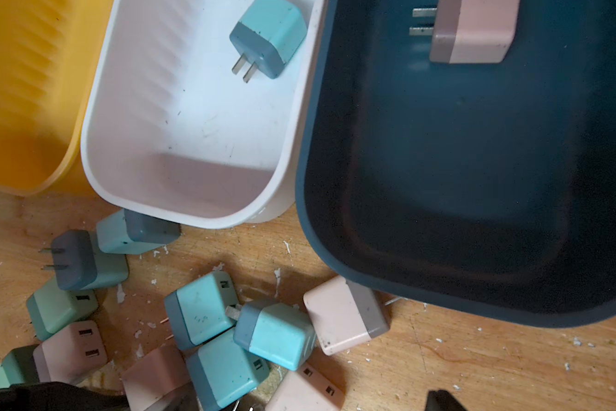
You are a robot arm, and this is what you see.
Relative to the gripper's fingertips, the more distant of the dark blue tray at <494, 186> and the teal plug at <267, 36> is the teal plug.
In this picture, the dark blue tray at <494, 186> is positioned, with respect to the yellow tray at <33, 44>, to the right.
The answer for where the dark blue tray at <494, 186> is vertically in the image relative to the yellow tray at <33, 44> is down.
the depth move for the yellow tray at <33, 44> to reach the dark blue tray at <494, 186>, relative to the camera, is closer
